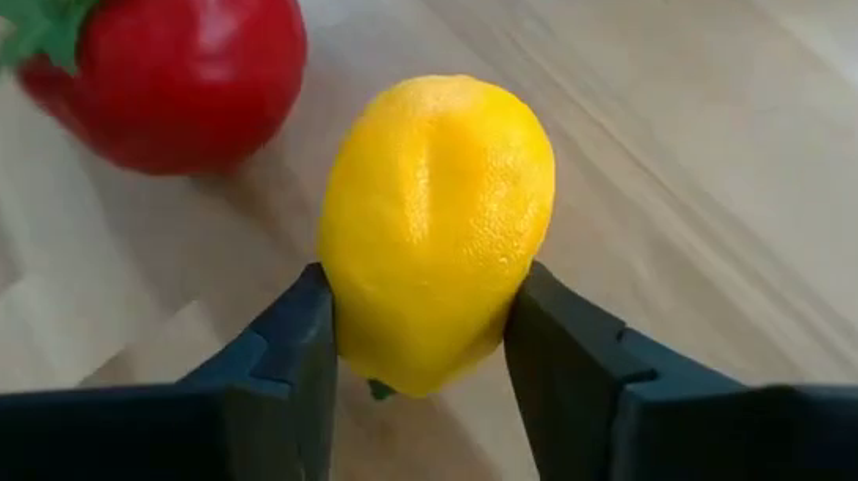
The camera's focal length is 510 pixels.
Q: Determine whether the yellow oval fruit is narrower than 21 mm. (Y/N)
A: N
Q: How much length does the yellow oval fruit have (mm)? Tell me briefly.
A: Around 60 mm long.
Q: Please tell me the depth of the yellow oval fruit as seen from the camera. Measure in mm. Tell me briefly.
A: Roughly 88 mm.
